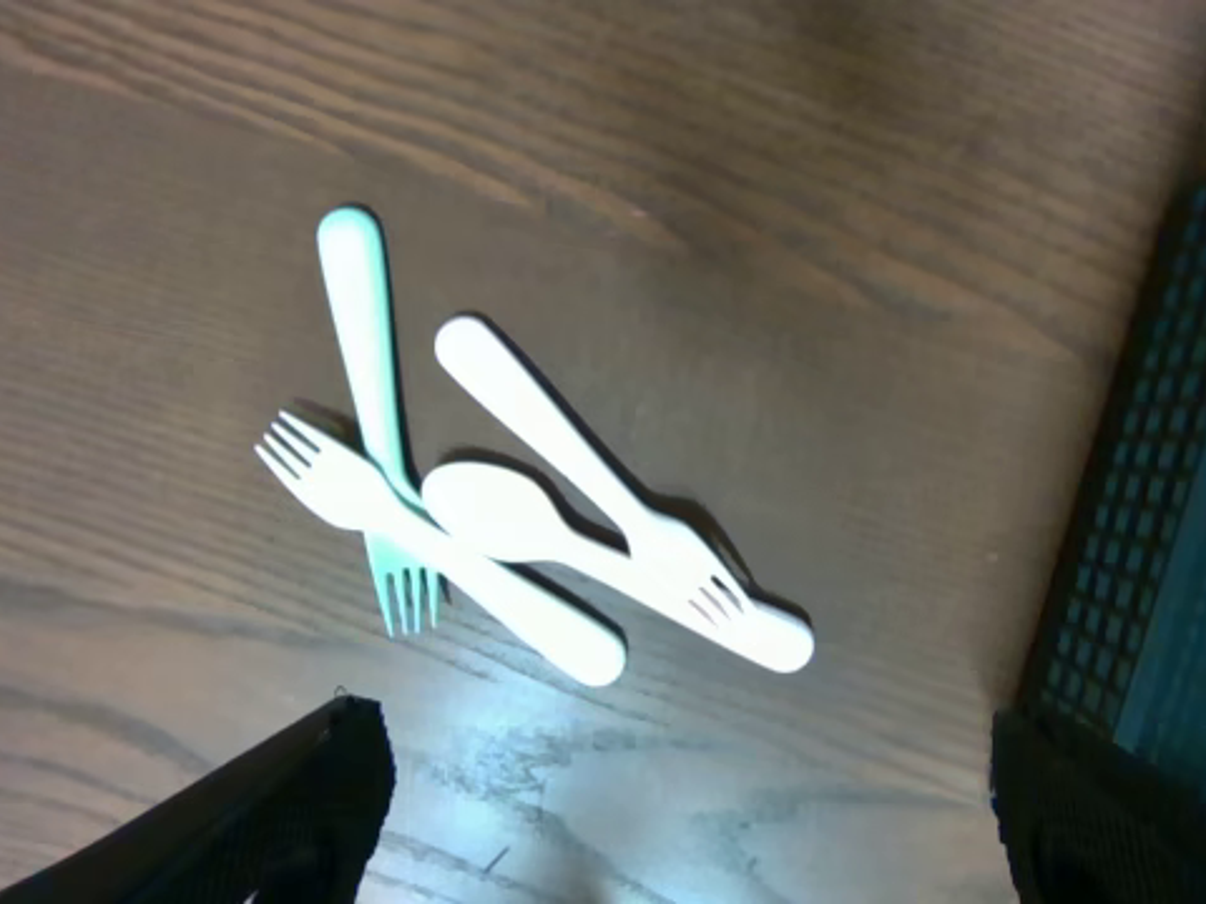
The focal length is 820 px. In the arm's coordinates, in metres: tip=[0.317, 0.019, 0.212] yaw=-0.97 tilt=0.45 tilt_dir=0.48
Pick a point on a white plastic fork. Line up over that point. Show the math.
White plastic fork: pixel (672, 556)
Going straight down, the gripper lands at: (647, 540)
Offset right in the picture ~ 0.009 m
Offset up in the picture ~ -0.006 m
Picture right, in the arm's axes = (cos(yaw), sin(yaw)) = (cos(-0.97), sin(-0.97)) = (0.565, -0.825)
Picture up, in the arm's axes = (-sin(yaw), cos(yaw)) = (0.825, 0.565)
Move = offset right * picture right + offset up * picture up = 0.009 * (0.565, -0.825) + (-0.006) * (0.825, 0.565) = (0.000, -0.011) m
Target = tip + move = (0.317, 0.019) + (0.000, -0.011) = (0.317, 0.008) m
Length of the move = sqrt(0.000**2 + (-0.011)**2) = 0.011 m
Lined up already (within 0.02 m)? 0.011 < 0.02, so yes
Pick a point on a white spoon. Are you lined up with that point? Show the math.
White spoon: pixel (488, 503)
Going straight down, the gripper lands at: (647, 540)
Offset right in the picture ~ -0.059 m
Offset up in the picture ~ 0.013 m
Picture right, in the arm's axes = (cos(yaw), sin(yaw)) = (cos(-0.97), sin(-0.97)) = (0.565, -0.825)
Picture up, in the arm's axes = (-sin(yaw), cos(yaw)) = (0.825, 0.565)
Move = offset right * picture right + offset up * picture up = -0.059 * (0.565, -0.825) + 0.013 * (0.825, 0.565) = (-0.023, 0.056) m
Target = tip + move = (0.317, 0.019) + (-0.023, 0.056) = (0.294, 0.075) m
Length of the move = sqrt((-0.023)**2 + 0.056**2) = 0.061 m
Lined up (within 0.02 m)? 0.061 >= 0.02, so no
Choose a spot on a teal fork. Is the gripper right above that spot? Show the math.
Teal fork: pixel (350, 229)
Going straight down, the gripper lands at: (647, 540)
Offset right in the picture ~ -0.111 m
Offset up in the picture ~ 0.114 m
Picture right, in the arm's axes = (cos(yaw), sin(yaw)) = (cos(-0.97), sin(-0.97)) = (0.565, -0.825)
Picture up, in the arm's axes = (-sin(yaw), cos(yaw)) = (0.825, 0.565)
Move = offset right * picture right + offset up * picture up = -0.111 * (0.565, -0.825) + 0.114 * (0.825, 0.565) = (0.031, 0.156) m
Target = tip + move = (0.317, 0.019) + (0.031, 0.156) = (0.348, 0.175) m
Length of the move = sqrt(0.031**2 + 0.156**2) = 0.159 m
Lined up (within 0.02 m)? 0.159 >= 0.02, so no
